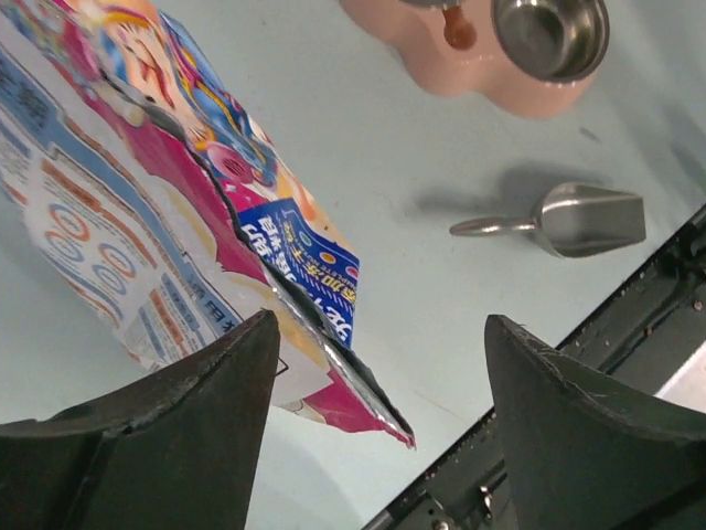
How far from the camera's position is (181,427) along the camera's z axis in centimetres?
8.3

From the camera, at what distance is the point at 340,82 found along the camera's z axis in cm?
48.4

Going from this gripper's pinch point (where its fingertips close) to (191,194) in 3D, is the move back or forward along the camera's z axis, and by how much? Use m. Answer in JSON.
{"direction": "forward", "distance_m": 0.042}

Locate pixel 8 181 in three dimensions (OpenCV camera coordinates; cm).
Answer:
(-18.3, -4.5, 26.5)

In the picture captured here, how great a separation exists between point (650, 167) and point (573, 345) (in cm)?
23.6

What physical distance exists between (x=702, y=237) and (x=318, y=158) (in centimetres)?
46.4

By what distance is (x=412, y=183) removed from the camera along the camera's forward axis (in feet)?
1.614

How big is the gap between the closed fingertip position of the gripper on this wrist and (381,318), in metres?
0.334

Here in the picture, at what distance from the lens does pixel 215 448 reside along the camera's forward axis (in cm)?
9.8

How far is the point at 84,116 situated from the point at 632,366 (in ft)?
1.859

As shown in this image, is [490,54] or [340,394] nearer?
[340,394]

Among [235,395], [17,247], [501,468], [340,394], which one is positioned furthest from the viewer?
[501,468]

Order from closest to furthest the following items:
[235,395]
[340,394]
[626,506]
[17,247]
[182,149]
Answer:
[626,506] → [235,395] → [182,149] → [340,394] → [17,247]

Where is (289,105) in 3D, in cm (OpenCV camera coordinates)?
(-6.2, -15.8, 47.4)

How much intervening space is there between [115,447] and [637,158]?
2.036ft

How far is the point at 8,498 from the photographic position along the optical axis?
0.051 m

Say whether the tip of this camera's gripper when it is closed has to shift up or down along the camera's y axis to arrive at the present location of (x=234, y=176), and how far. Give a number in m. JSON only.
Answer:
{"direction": "up", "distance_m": 0.067}

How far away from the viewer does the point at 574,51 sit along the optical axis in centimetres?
50.5

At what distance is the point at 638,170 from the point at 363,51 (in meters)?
0.349

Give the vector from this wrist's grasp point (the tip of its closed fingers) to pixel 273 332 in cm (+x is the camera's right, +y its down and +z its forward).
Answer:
(-3.2, 0.2, -0.5)

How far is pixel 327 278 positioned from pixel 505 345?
0.600 feet

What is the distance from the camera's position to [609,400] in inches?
3.06

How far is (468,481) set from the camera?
48.6 cm

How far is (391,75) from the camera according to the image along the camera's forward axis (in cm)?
49.3

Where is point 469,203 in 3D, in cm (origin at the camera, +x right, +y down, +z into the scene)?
(12.6, -6.6, 50.2)

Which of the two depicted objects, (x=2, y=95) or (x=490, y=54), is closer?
(x=2, y=95)

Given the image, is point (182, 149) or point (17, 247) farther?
point (17, 247)
